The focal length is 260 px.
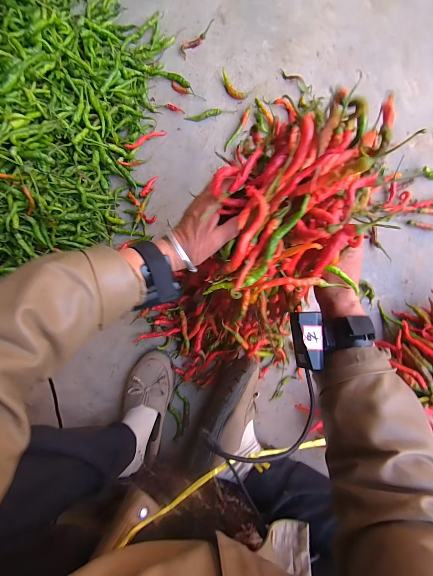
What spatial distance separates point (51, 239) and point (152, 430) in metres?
0.41

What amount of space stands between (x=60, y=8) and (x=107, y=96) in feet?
0.90

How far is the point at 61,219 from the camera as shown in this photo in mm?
518

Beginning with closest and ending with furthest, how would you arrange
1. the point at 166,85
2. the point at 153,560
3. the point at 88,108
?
the point at 153,560 < the point at 88,108 < the point at 166,85

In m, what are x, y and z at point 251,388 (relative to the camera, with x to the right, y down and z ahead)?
(0.061, 0.177, 0.466)

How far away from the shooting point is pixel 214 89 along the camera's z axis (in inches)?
23.51

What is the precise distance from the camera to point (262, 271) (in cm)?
28.5

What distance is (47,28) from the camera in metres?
0.51

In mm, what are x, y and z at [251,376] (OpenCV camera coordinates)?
(60, 156, 466)

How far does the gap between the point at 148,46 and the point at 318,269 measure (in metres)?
0.67

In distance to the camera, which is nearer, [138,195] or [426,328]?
[426,328]

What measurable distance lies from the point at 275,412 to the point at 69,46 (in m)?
0.84

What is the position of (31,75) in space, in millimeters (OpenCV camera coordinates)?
(-345, -396, 487)

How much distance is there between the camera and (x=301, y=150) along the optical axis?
0.26 m

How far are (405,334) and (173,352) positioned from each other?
44.4 centimetres

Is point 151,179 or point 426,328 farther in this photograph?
point 151,179

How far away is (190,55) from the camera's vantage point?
1.977 ft

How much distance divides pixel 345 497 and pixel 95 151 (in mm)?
677

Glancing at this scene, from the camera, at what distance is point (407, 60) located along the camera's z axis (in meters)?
0.59

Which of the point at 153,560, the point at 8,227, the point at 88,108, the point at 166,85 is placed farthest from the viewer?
the point at 166,85

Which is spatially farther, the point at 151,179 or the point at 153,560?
the point at 151,179

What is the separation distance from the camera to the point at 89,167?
1.808ft

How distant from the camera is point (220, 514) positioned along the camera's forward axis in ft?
1.34
